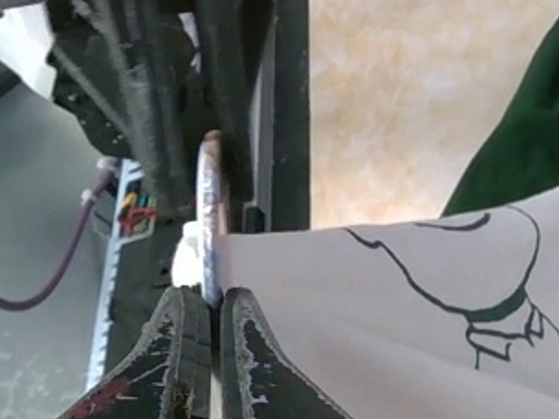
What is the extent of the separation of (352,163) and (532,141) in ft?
0.422

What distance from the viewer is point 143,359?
10.4 cm

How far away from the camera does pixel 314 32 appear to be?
606 mm

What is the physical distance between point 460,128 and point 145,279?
0.773 feet

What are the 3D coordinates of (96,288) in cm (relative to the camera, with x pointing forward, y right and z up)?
(57.8, -13.5, -5.8)

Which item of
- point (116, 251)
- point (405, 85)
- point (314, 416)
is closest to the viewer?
point (314, 416)

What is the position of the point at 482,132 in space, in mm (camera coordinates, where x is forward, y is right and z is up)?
(481, 121, 46)

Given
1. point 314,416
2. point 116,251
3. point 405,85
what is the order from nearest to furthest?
point 314,416 → point 405,85 → point 116,251

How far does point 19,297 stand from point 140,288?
12.7 centimetres

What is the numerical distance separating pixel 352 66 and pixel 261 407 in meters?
0.495

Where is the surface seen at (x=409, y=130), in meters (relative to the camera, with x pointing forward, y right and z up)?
(0.510, 0.082, 0.050)

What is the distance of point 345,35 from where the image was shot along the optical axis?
587 mm

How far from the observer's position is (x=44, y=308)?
596mm

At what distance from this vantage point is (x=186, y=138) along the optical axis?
17.4 centimetres

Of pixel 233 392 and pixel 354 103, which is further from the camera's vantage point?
pixel 354 103

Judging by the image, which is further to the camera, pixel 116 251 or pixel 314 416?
pixel 116 251

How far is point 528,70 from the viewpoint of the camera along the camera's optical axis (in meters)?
0.443

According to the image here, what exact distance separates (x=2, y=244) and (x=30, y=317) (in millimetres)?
96

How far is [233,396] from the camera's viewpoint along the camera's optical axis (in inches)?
3.78

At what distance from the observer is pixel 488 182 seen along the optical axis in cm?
43.0

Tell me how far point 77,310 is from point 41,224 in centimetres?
11.0

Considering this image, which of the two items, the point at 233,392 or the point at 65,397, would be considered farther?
the point at 65,397

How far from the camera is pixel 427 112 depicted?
511mm
